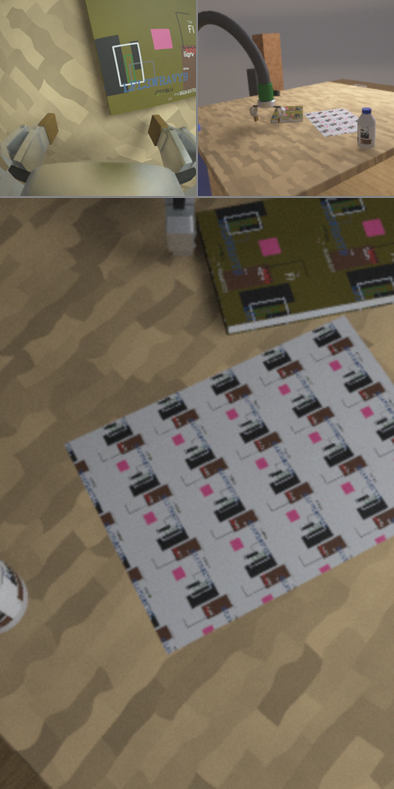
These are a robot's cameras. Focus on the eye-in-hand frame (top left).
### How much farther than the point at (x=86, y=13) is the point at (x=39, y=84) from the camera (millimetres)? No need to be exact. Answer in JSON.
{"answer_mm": 29}

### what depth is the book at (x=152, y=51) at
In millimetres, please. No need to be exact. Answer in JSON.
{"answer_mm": 81}

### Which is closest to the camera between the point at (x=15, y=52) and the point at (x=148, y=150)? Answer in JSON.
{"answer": "point at (x=15, y=52)"}

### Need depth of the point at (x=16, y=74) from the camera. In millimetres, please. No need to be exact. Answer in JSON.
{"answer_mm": 113}

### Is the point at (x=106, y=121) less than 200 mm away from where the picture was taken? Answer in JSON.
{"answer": true}

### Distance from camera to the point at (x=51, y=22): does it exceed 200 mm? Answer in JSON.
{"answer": false}

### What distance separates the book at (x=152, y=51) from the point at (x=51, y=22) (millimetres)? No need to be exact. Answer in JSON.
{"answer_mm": 104}

